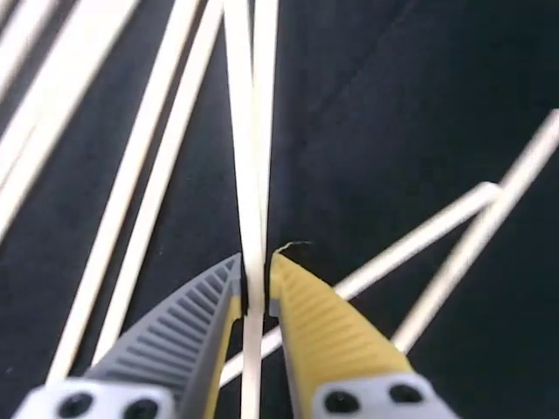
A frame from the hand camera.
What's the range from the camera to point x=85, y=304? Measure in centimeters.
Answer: 13.3 centimeters.
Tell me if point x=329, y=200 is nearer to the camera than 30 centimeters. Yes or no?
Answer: Yes.
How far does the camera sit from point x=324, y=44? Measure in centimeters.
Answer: 11.5 centimeters.
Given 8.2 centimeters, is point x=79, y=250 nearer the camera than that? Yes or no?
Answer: No.
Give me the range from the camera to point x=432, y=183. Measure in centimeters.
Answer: 13.0 centimeters.
